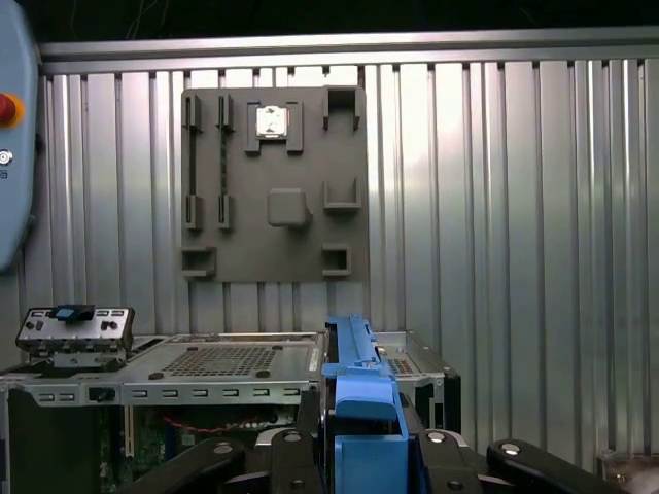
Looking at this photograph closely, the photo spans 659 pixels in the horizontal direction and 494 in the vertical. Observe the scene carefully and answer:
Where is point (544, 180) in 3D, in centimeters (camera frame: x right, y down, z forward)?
(24.5, -8.2, 46.2)

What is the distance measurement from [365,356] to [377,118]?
14.04 inches

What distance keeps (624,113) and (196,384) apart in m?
0.531

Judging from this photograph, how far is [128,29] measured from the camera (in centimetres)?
130.4

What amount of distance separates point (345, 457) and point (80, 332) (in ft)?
0.981

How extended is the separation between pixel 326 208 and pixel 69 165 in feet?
1.000

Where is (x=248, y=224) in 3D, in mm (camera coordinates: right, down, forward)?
(-90, -31, 455)

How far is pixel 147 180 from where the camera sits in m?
0.464

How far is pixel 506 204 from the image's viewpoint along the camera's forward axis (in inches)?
18.18

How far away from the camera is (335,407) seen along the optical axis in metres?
0.126

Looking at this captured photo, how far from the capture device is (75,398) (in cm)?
29.1

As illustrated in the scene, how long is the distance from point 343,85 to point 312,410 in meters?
0.362

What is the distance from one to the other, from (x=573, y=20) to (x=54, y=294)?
1.595m

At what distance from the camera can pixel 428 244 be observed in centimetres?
46.2

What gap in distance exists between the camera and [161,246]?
465 mm

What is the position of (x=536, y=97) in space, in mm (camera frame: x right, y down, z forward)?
(237, -178, 461)

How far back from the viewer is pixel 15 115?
42.8 cm

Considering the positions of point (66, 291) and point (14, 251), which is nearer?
point (14, 251)

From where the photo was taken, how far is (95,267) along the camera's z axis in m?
0.465
